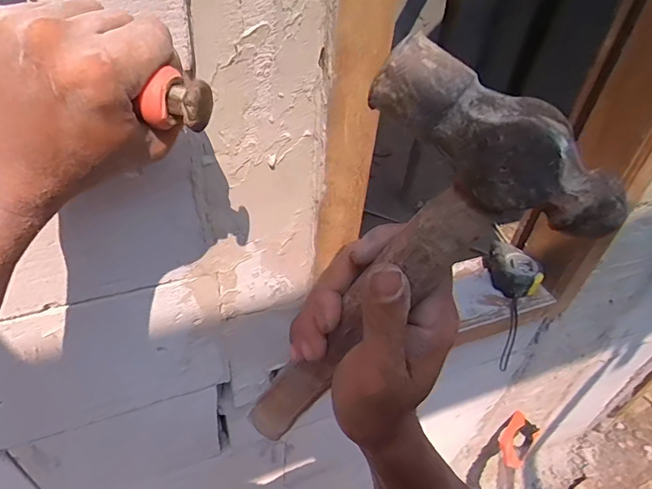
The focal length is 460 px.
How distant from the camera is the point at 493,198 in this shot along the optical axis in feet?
0.59

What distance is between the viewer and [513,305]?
713 millimetres

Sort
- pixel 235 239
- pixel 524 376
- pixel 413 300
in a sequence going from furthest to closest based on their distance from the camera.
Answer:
pixel 524 376
pixel 235 239
pixel 413 300

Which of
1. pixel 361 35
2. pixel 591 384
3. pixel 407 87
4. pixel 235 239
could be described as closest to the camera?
pixel 407 87

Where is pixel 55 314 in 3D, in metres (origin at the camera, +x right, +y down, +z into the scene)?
(-0.239, 0.062, 0.407)

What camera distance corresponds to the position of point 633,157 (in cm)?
56.6

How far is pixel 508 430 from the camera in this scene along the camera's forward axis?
1.12 m

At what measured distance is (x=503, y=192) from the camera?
0.574 feet

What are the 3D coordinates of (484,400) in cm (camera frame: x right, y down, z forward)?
(34.3, 33.7, 99.4)

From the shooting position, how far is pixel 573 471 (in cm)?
142.6

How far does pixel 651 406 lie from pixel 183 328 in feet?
5.73

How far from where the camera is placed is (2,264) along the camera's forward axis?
0.766ft

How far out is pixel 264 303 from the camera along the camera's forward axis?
0.51 m

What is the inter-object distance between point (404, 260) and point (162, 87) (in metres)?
0.14

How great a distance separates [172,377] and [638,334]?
1.07 m

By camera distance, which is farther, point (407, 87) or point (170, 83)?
point (170, 83)

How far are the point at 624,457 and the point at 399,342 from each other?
1.66 m

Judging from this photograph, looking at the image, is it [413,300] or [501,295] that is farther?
[501,295]

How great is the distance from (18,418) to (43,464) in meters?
0.10

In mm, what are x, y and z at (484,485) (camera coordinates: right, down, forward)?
(480, 728, 1393)

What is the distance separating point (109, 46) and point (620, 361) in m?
1.26

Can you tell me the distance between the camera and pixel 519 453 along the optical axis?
113.2 centimetres

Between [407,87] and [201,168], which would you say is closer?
[407,87]
